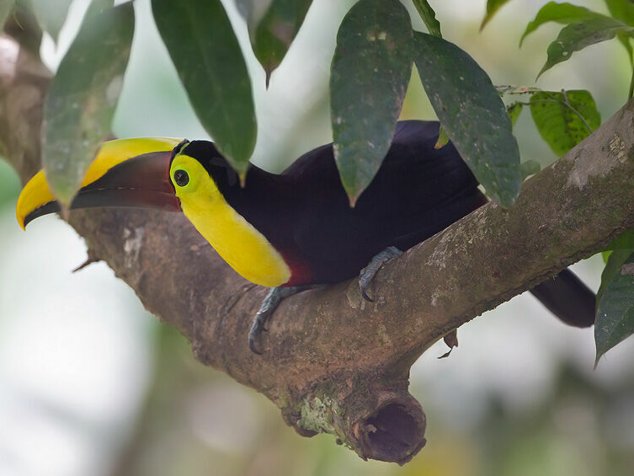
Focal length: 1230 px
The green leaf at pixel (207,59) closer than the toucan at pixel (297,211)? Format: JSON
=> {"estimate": true}
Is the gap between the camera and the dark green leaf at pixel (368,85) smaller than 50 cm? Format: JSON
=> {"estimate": false}
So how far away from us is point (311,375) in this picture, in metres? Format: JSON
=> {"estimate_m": 1.180}
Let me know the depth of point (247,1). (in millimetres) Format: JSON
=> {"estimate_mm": 808}
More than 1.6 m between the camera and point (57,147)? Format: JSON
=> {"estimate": false}
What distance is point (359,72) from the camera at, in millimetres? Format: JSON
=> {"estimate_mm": 907}
